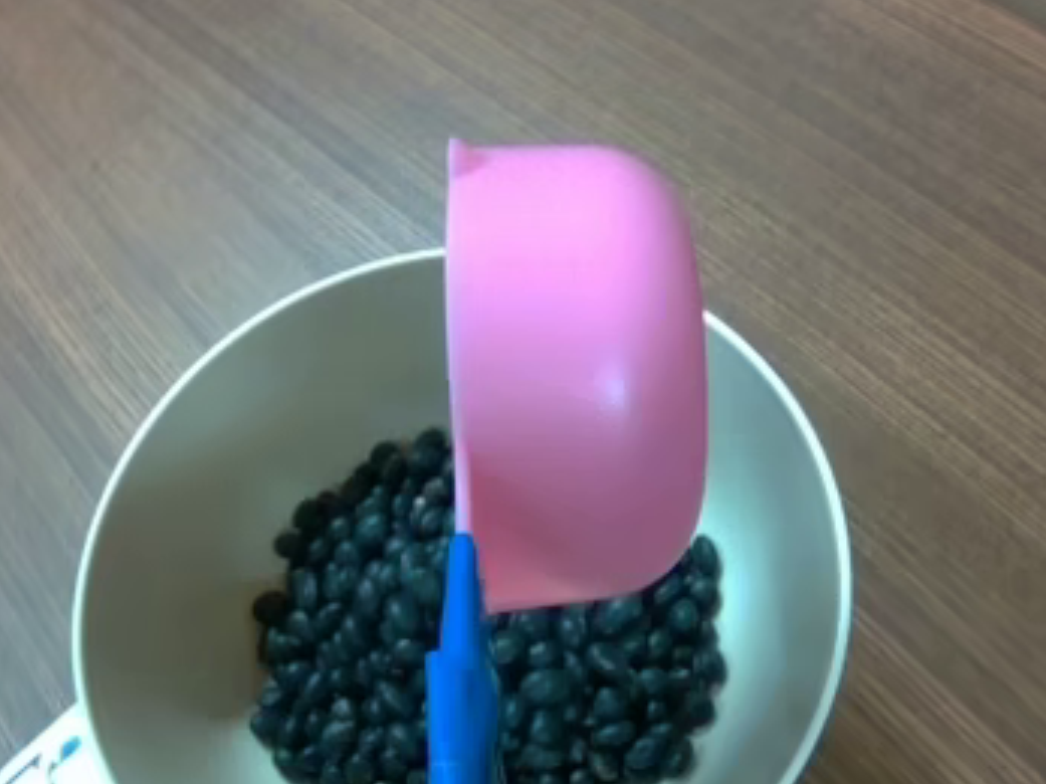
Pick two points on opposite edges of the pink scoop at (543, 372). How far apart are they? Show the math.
Physical size: about 3.3 cm
Edge pixels: (449, 378), (702, 364)
Size in pixels = sqrt((702 - 449)^2 + (378 - 364)^2) = 253 px
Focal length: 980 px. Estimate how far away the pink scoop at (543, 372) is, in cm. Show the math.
Distance = focal length * physical size / size in pixels = 980 * 3.3 / 253 = 12.8 cm
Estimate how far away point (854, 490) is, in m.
0.310
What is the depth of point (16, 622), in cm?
33.8
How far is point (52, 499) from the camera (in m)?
0.358
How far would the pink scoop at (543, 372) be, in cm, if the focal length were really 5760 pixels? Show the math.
Distance = focal length * physical size / size in pixels = 5760 * 3.3 / 253 = 75.1 cm
